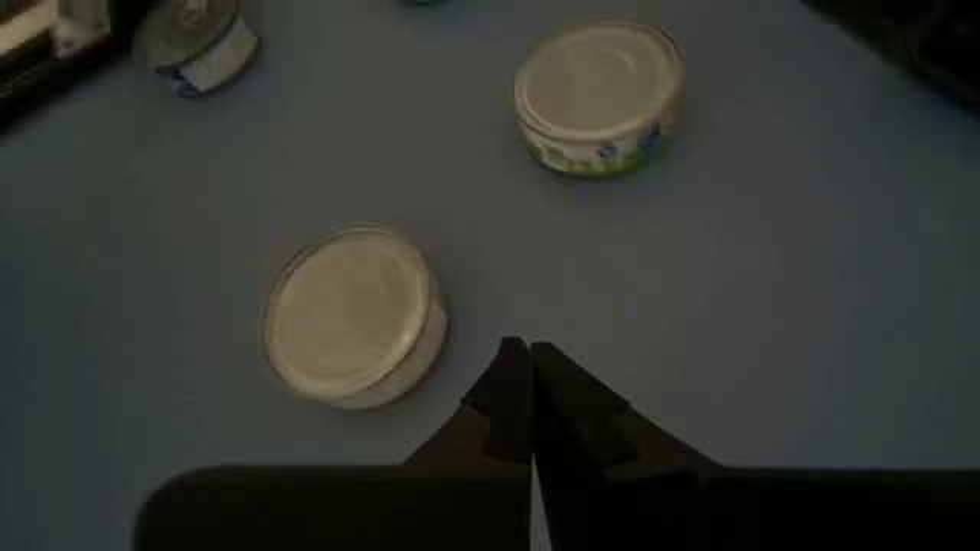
Could you tell me whether the silver-topped tin would fit into a gap 6 centimeters wide? no
Depth of the silver-topped tin from the viewer? Round it. about 23 centimeters
